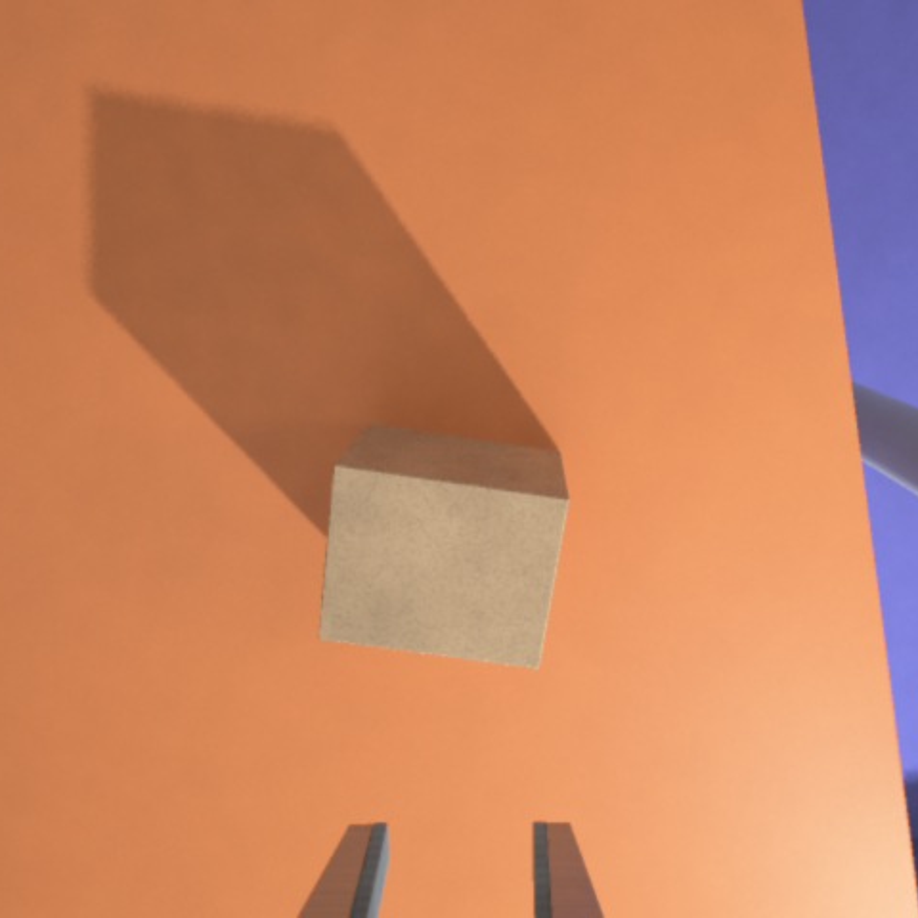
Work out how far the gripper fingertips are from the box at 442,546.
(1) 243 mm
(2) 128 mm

1

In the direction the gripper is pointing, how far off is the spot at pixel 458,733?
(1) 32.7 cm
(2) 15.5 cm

1

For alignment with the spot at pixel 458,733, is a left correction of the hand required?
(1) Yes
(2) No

1

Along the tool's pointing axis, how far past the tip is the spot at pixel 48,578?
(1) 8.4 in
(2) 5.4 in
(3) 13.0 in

3

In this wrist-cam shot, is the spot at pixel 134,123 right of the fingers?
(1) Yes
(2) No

2

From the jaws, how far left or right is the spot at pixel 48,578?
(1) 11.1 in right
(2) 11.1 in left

2

